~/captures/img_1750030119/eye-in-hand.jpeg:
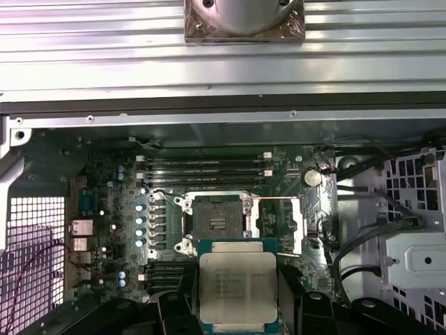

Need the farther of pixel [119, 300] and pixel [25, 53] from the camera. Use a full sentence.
In terms of distance to the camera, between pixel [119, 300] and pixel [25, 53] the larger belongs to pixel [25, 53].
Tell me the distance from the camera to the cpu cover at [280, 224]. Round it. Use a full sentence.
The camera is separated from the cpu cover at [280, 224] by 13 inches.
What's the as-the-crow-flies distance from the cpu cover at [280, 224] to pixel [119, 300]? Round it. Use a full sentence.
As the crow flies, the cpu cover at [280, 224] to pixel [119, 300] is 10 inches.
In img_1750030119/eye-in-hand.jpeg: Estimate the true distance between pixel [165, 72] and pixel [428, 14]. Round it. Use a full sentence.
Measured in 3D, the distance from pixel [165, 72] to pixel [428, 14] is 14 inches.
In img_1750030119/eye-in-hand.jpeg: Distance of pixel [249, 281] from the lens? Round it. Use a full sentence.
Relative to the camera, pixel [249, 281] sits at a depth of 6 inches.
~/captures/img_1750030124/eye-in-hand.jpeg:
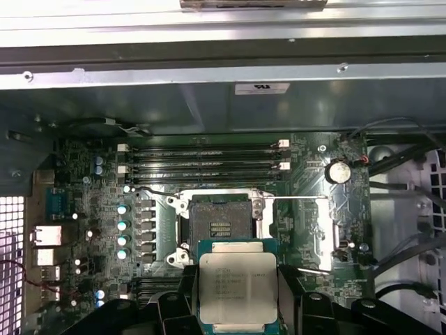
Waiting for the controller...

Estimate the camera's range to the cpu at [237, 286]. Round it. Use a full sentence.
Seen from the camera, the cpu at [237, 286] lies at a depth of 6 inches.
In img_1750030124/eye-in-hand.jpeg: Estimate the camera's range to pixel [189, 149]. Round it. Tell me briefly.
Pixel [189, 149] has a depth from the camera of 10 inches.
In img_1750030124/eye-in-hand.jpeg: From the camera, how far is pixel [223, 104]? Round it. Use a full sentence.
From where the picture was taken, pixel [223, 104] is about 7 inches away.
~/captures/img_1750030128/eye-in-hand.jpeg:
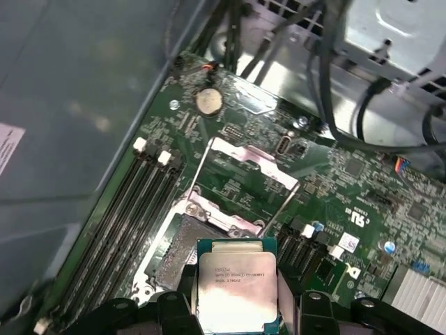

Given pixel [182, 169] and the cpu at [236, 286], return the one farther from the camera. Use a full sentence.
Given pixel [182, 169] and the cpu at [236, 286], the farther one from the lens is pixel [182, 169].
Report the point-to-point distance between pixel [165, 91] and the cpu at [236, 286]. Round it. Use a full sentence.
The cpu at [236, 286] lies at a distance from pixel [165, 91] of about 6 inches.
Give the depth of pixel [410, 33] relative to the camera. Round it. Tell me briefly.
Pixel [410, 33] appears at a camera distance of 5 inches.
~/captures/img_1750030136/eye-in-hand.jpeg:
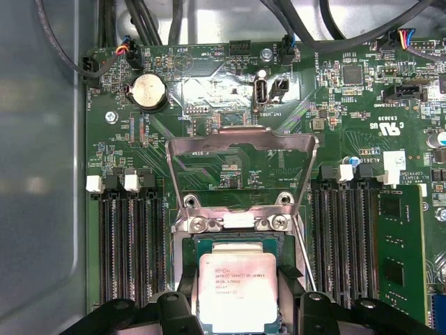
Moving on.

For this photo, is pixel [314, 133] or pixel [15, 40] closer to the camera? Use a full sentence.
When pixel [314, 133] and pixel [15, 40] are compared by distance to the camera, the closer is pixel [15, 40].
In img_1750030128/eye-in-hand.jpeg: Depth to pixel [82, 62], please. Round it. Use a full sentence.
From where the picture was taken, pixel [82, 62] is about 5 inches away.
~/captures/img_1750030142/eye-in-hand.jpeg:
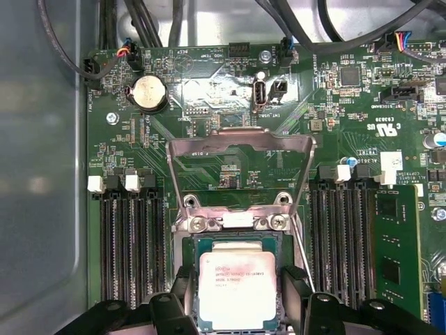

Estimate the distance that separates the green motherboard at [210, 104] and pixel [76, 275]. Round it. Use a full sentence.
The distance of the green motherboard at [210, 104] from pixel [76, 275] is about 5 inches.
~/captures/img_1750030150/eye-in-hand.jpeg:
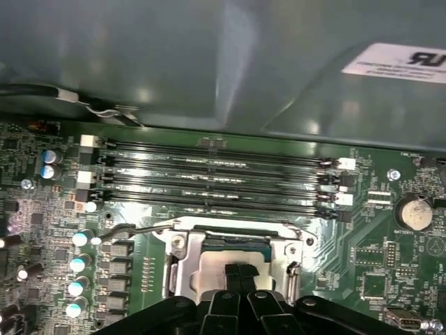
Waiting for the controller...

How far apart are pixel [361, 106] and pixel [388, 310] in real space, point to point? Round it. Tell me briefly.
Going straight from pixel [361, 106] to pixel [388, 310] covers 6 inches.
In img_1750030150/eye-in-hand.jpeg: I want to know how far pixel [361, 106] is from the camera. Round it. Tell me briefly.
Along the camera's viewing axis, pixel [361, 106] is 4 inches out.
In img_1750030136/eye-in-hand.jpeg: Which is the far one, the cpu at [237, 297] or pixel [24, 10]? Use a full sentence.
Depth comparison of the cpu at [237, 297] and pixel [24, 10]: the farther is the cpu at [237, 297].
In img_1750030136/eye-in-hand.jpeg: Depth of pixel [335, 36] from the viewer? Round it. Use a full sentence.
From where the picture was taken, pixel [335, 36] is about 7 inches away.
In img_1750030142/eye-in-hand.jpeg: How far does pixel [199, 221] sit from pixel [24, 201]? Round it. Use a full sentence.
The vector from pixel [24, 201] to pixel [199, 221] has a length of 3 inches.
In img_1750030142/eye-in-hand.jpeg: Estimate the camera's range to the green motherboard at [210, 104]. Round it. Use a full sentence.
The green motherboard at [210, 104] appears at a camera distance of 7 inches.
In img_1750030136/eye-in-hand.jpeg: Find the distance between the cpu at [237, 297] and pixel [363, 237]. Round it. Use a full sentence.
The cpu at [237, 297] and pixel [363, 237] sit about 3 inches from each other.
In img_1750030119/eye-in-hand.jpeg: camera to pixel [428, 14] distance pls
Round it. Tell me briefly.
The scene depth at pixel [428, 14] is 14 inches.
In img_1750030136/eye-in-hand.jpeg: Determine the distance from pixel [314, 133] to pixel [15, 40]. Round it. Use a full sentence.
The vector from pixel [314, 133] to pixel [15, 40] has a length of 6 inches.
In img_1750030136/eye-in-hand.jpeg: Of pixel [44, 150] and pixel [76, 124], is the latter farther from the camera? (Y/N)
Y
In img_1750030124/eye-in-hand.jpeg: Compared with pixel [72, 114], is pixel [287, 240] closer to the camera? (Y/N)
N
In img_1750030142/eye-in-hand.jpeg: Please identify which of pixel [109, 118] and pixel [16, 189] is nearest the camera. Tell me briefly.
Depth-wise, of pixel [109, 118] and pixel [16, 189], the nearer is pixel [16, 189].
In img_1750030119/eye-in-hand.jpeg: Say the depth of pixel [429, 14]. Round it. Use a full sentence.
By my estimate, pixel [429, 14] is 14 inches from the camera.
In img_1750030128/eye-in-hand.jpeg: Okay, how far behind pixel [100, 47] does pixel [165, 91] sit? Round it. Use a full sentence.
The front-to-back separation from pixel [100, 47] back to pixel [165, 91] is 3 inches.
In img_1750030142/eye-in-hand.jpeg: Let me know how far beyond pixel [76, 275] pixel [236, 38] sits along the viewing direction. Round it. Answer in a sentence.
The distance from the camera to pixel [236, 38] minus the distance to pixel [76, 275] comes out to 1 inch.
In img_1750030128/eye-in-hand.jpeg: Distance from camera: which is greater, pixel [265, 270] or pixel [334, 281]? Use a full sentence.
Comparing pixel [334, 281] and pixel [265, 270], the more distant object is pixel [334, 281].
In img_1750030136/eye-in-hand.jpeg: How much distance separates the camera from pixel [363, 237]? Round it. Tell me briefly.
From the lens, pixel [363, 237] is about 6 inches away.
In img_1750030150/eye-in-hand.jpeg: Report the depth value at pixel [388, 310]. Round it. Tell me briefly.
Pixel [388, 310] sits 7 inches from the camera.
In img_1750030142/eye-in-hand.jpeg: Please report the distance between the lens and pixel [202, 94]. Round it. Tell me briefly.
The scene depth at pixel [202, 94] is 7 inches.
